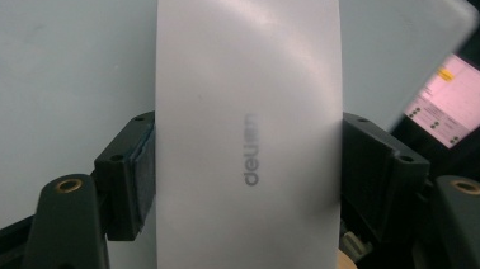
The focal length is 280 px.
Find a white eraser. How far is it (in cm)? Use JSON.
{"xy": [249, 89], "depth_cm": 9.1}
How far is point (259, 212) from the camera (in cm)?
9.1
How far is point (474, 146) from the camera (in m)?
1.51
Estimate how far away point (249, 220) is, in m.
0.09
